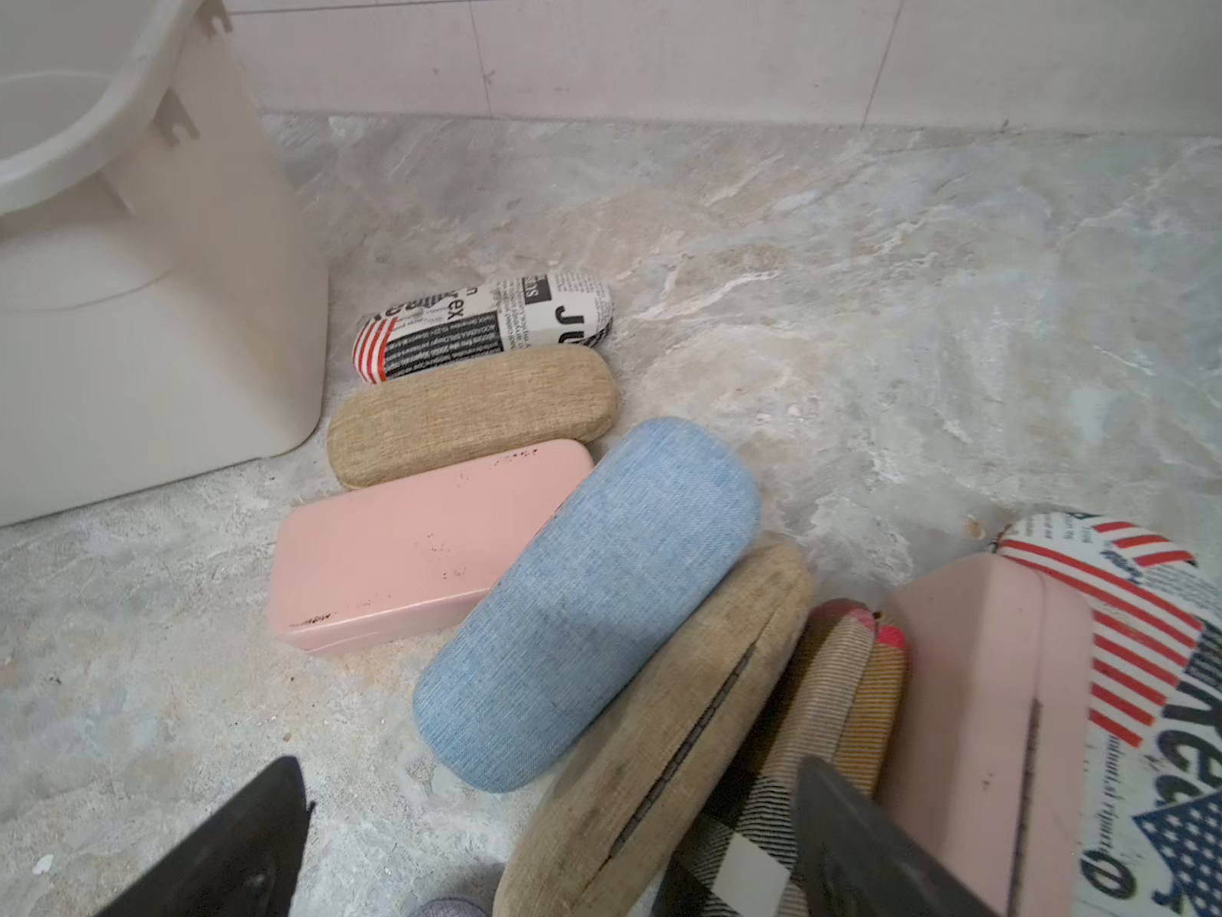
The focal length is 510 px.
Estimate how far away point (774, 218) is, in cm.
35.4
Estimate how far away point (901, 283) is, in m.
0.307
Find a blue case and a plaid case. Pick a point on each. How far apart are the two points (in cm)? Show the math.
Blue case: pixel (652, 529), depth: about 18.6 cm
Plaid case: pixel (831, 708), depth: about 15.7 cm
Offset in the image plane: about 6.8 cm
Depth offset = 18.6 - 15.7 = 2.9 cm
Distance = sqrt(offset in the image plane^2 + depth offset^2) = sqrt(6.8^2 + 2.9^2) = 7.4 cm
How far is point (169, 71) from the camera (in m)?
0.205
